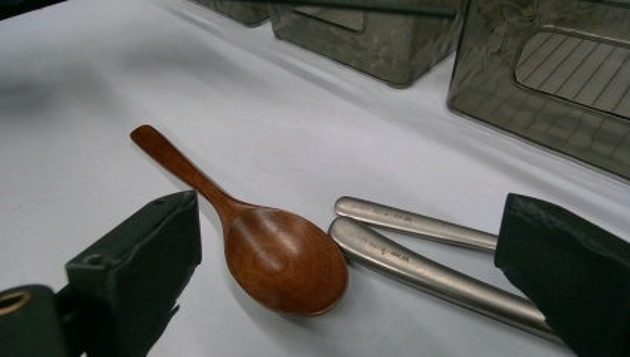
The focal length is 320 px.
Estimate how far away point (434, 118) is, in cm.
20.3
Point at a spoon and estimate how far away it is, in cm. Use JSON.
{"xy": [286, 259], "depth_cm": 12.7}
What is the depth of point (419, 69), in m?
0.225
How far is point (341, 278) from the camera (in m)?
0.123
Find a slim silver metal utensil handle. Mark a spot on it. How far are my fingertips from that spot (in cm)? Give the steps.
Where the fingertips would meet: pixel (340, 197), depth ≈ 11.2 cm
Slim silver metal utensil handle: pixel (375, 250), depth ≈ 14.3 cm
Forward = object depth - fingertip depth = 14.3 - 11.2 = 3.1 cm
Right of the fingertips ≈ 1.8 cm
Down from the fingertips ≈ 2.5 cm
Total distance = sqrt(forward^2 + right^2 + down^2) = sqrt(3.1^2 + 1.8^2 + 2.5^2) = 4.4 cm
